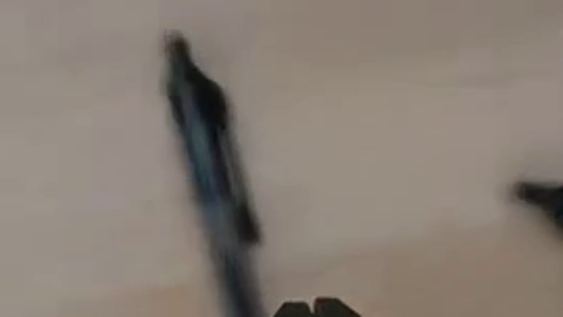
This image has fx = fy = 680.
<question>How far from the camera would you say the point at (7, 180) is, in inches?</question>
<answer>6.3 in</answer>
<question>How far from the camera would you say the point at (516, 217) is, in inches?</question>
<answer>7.0 in</answer>
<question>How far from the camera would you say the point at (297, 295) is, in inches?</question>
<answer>6.6 in</answer>
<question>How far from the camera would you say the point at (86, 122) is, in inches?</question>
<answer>6.4 in</answer>
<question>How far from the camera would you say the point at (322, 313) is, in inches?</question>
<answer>3.8 in</answer>
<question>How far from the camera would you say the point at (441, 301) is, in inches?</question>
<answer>6.8 in</answer>
